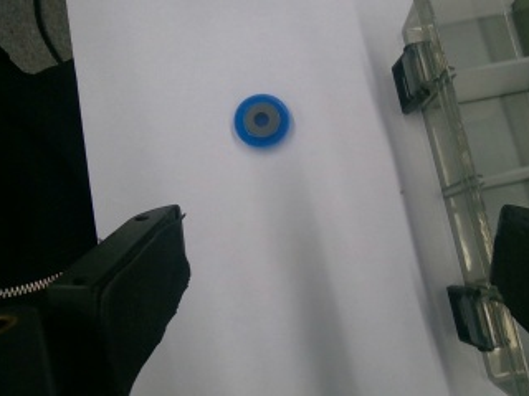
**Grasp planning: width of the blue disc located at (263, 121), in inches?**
Roughly 1.1 inches.

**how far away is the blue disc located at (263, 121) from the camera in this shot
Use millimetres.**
I'd estimate 188 millimetres.

